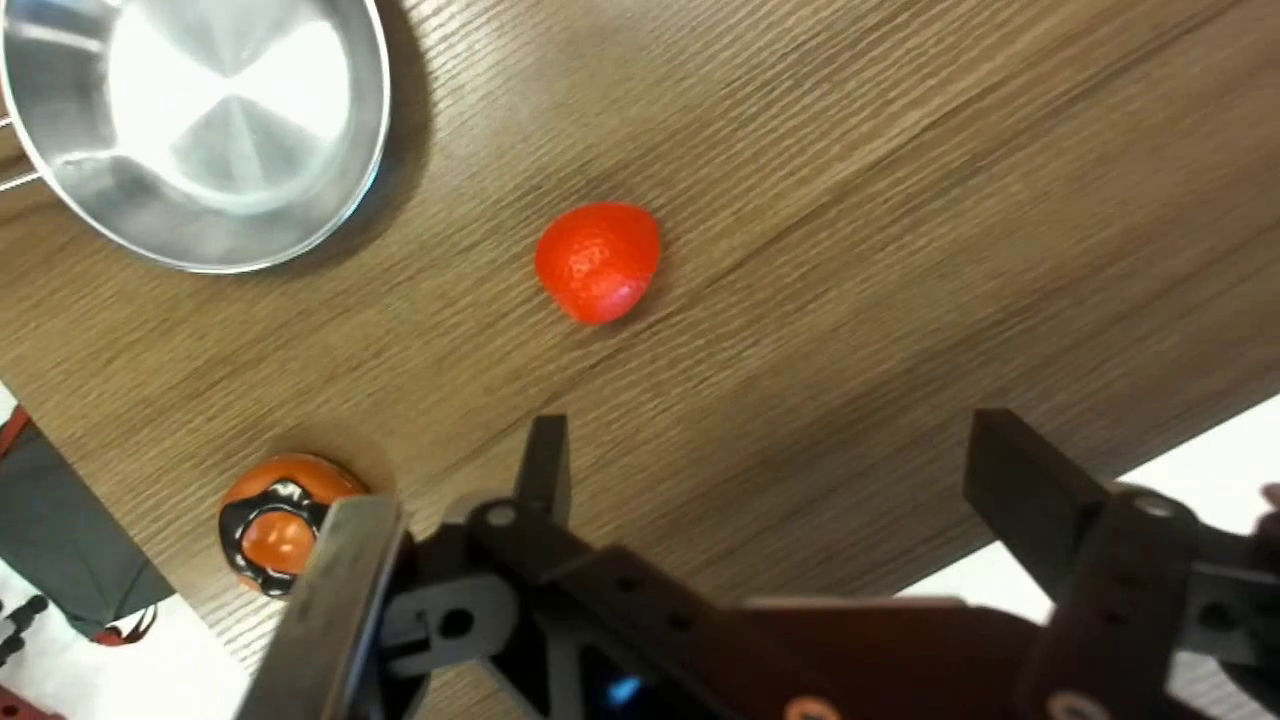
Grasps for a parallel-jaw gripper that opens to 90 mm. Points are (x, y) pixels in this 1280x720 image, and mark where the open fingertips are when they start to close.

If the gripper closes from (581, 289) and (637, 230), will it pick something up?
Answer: No

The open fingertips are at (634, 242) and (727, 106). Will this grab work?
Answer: No

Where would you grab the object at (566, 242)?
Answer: [[537, 198], [666, 306]]

